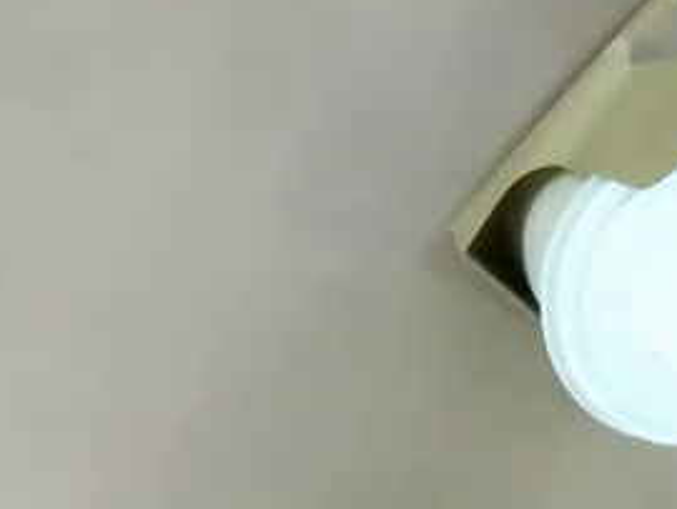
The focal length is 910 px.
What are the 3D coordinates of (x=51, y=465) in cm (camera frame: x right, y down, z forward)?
(-14.6, 10.2, 43.4)

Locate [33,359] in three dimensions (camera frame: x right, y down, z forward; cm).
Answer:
(-15.0, 4.9, 42.8)

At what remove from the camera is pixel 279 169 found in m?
0.41

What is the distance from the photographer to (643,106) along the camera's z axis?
245 mm

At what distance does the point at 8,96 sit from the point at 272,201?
0.14m

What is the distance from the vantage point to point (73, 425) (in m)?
0.43

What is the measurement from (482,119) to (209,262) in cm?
14.0

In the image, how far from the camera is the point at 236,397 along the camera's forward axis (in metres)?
0.42

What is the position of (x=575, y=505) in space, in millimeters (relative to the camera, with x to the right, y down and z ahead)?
(113, 122, 419)

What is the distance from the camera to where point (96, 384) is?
16.83 inches

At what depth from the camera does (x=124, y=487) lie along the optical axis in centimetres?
43.3

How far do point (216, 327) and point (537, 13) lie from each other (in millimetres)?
204

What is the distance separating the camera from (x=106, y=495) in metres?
0.43

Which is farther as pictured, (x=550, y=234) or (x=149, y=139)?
(x=149, y=139)

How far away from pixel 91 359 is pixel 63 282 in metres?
0.04

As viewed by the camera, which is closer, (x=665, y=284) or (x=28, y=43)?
(x=665, y=284)

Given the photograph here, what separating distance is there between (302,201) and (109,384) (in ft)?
0.42

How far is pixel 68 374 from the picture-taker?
428 mm

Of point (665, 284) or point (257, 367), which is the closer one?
point (665, 284)

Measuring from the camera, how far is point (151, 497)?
43.2cm

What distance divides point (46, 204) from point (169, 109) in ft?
0.24
